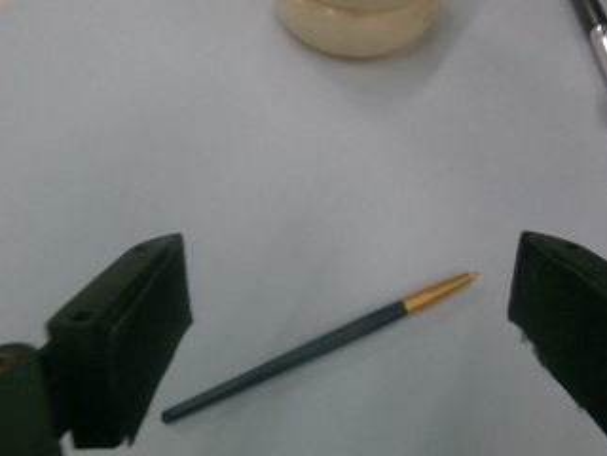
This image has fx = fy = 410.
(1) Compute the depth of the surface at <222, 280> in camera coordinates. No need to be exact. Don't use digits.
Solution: Nineteen centimetres.
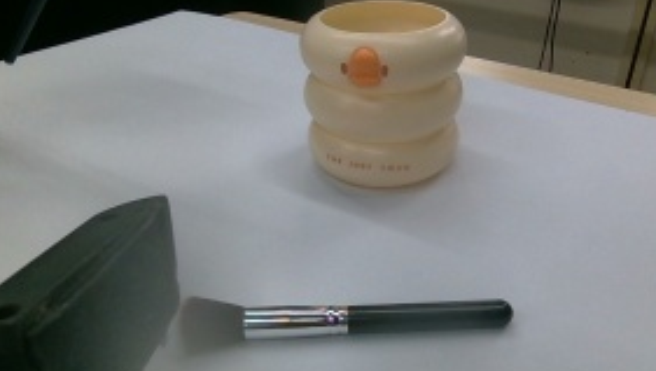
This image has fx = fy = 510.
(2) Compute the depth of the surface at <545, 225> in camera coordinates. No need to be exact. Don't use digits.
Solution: Twenty-eight centimetres.
